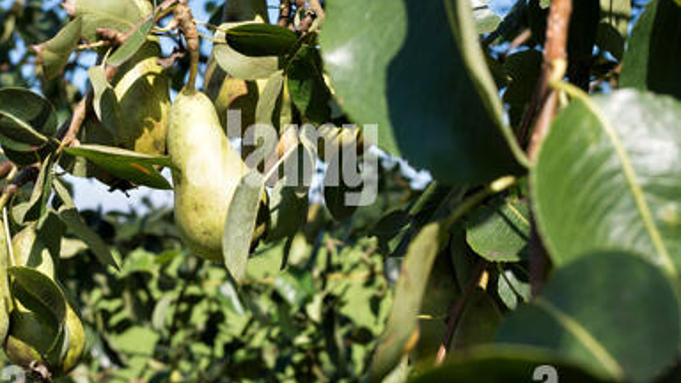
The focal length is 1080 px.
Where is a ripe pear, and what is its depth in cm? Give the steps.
Pixel: (203, 174)
Endpoints: (194, 91), (211, 259)
Span in pixels = √((211 - 194)² + (259 - 91)²) = 169 px
Physical span ≈ 7.9 cm
Distance = focal length × physical span / span in pixels = 1080 × 7.9 / 169 = 50.5 cm
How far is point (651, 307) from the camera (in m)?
0.292
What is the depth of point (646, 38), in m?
0.394
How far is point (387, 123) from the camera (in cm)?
35.7
